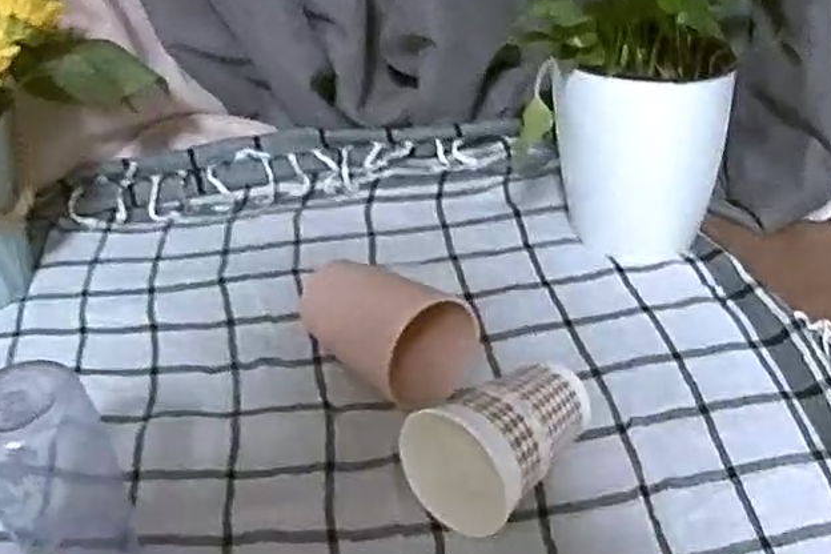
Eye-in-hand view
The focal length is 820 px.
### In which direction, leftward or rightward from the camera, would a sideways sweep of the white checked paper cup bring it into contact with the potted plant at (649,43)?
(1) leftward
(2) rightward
(2)

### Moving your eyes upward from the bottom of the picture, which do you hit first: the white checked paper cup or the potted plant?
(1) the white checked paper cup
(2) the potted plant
(1)

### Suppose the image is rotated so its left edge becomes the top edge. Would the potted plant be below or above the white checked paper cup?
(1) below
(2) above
(1)

